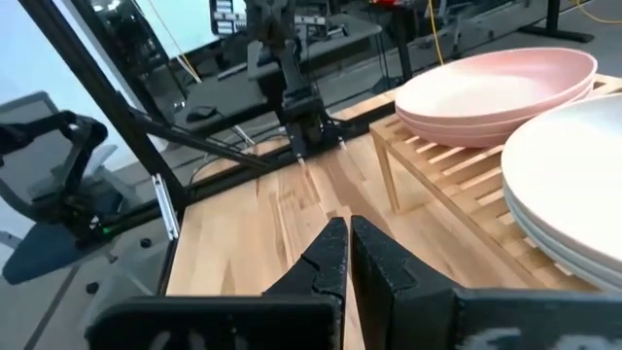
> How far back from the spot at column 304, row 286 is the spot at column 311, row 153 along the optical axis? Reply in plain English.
Seen from the camera, the spot at column 311, row 153 lies further off than the spot at column 304, row 286 by about 71.2 centimeters.
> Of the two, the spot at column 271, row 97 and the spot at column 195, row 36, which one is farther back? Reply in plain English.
In this photo, of the spot at column 271, row 97 and the spot at column 195, row 36, the more distant one is the spot at column 195, row 36.
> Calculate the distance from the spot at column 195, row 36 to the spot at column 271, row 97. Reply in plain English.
From the spot at column 195, row 36 to the spot at column 271, row 97 it is 258.6 centimeters.
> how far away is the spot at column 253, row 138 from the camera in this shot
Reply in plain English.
The picture puts the spot at column 253, row 138 at a depth of 97.4 centimeters.
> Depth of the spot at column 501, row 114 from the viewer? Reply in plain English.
The estimated depth of the spot at column 501, row 114 from the camera is 29.2 centimeters.
